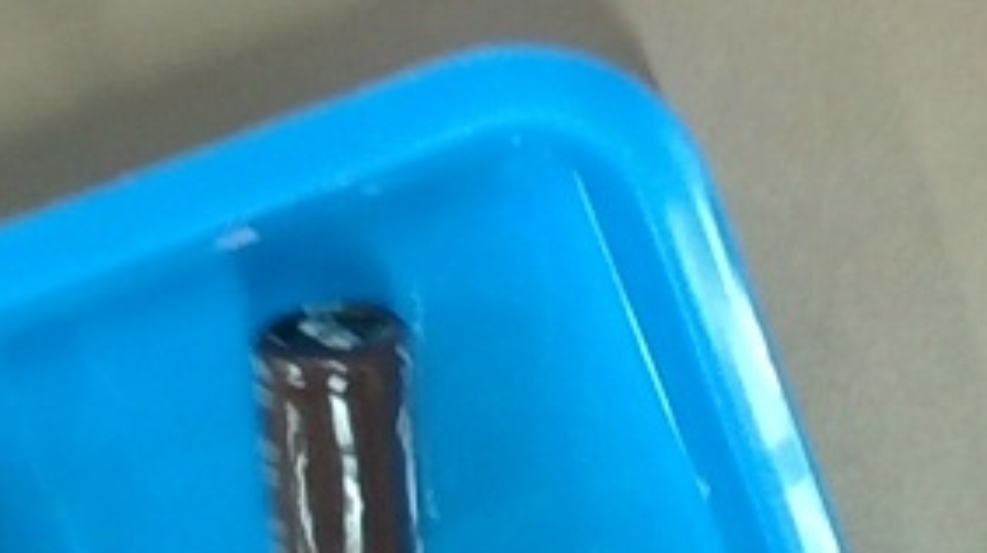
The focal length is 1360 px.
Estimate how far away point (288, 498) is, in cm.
25.2
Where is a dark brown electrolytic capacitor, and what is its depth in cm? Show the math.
Pixel: (330, 362)
Endpoints: (268, 476), (411, 468)
Size in the image = sqrt((411 - 268)^2 + (476 - 468)^2) = 143 px
Actual size: about 2.6 cm
Distance from the camera = focal length * actual size / size in the image = 1360 * 2.6 / 143 = 24.7 cm
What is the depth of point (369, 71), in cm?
27.1
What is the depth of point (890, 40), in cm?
27.3
